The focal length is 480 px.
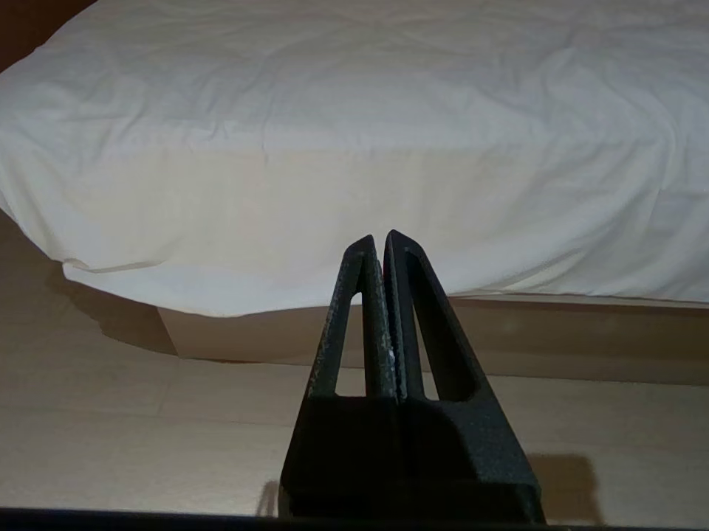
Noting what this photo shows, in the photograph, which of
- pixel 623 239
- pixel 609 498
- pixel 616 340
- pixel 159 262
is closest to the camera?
pixel 623 239

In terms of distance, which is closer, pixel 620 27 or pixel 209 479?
pixel 620 27

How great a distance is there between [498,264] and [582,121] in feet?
0.62

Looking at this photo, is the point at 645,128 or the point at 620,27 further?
the point at 620,27

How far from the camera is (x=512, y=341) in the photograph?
2.825ft

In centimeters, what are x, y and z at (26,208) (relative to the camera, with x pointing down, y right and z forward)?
(-7.6, -43.6, 62.4)

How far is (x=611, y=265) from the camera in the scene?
615 mm

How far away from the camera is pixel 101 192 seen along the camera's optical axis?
59.3 centimetres

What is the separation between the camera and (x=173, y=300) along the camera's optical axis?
67.0 centimetres

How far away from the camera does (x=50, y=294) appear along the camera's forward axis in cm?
109.3

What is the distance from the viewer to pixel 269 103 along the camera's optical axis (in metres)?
0.56

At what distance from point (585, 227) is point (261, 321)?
21.56 inches

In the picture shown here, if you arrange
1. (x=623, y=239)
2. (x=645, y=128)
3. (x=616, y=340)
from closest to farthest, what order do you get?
(x=645, y=128) < (x=623, y=239) < (x=616, y=340)

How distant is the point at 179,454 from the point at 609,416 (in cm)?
76.9

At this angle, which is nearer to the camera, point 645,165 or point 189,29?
point 645,165

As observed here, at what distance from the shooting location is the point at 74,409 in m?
0.89

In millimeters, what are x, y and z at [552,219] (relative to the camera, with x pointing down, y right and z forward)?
(-54, 232, 576)

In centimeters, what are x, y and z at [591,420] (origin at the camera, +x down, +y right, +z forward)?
(27.7, 42.2, 87.0)

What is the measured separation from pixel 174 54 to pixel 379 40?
271 millimetres

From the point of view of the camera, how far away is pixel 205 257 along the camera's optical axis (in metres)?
0.65

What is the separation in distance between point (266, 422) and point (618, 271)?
2.029 feet

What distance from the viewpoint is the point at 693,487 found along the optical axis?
786 millimetres

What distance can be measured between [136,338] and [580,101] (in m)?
0.91
